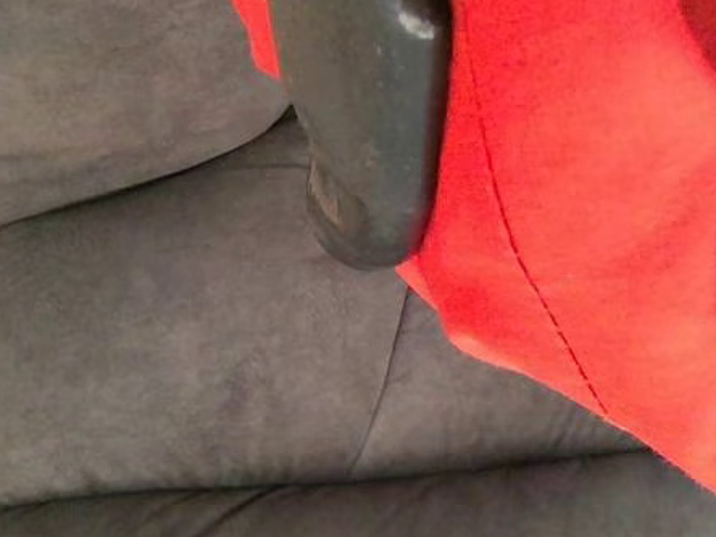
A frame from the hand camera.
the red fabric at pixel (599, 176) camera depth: 0.054 m.
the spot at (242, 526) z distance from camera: 0.427 m.
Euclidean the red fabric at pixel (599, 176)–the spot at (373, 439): 0.449 m.
